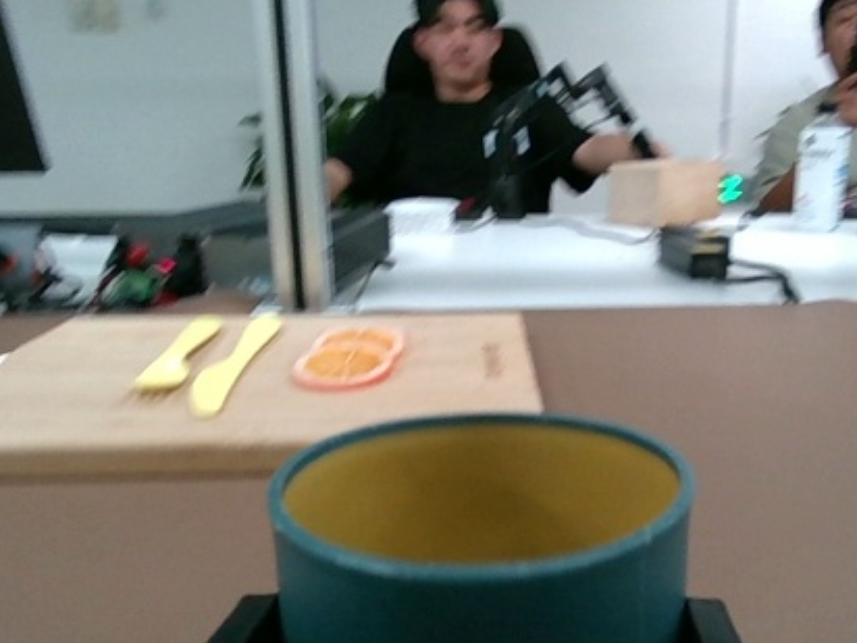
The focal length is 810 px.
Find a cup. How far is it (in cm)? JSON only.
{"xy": [481, 571], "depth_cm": 11.2}
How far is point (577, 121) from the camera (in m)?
1.767
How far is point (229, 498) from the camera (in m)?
0.354
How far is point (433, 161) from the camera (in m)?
1.907
